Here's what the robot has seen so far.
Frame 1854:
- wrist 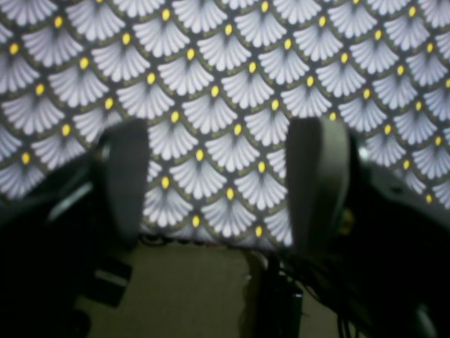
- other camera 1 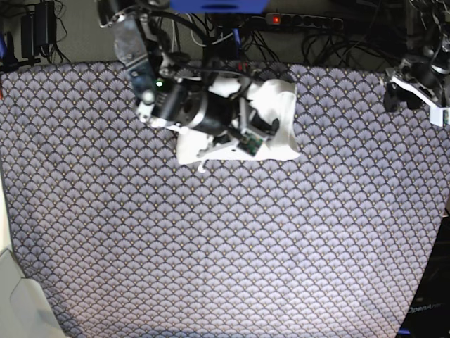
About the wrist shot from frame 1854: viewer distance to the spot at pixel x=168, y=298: 96.7 centimeters.
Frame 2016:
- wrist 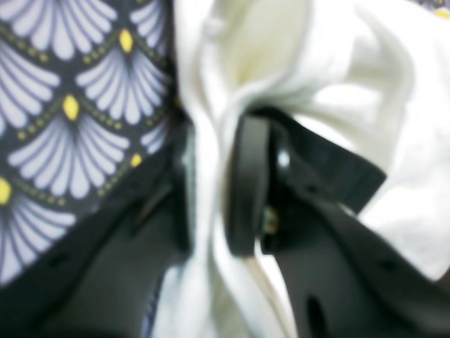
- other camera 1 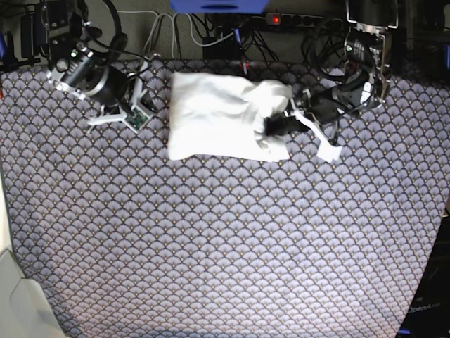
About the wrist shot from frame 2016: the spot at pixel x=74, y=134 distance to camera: 9.2 centimeters.
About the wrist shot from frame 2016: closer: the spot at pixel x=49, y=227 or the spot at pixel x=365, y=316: The spot at pixel x=365, y=316.
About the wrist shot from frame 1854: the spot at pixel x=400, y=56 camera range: 21.6 centimeters.
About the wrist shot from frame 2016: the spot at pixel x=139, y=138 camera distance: 10.6 centimeters.
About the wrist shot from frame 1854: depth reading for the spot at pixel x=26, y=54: 18.1 centimeters.
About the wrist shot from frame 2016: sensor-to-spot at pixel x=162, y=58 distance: 10.7 centimeters.
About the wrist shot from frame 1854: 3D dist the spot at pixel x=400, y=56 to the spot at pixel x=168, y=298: 92.3 centimeters.
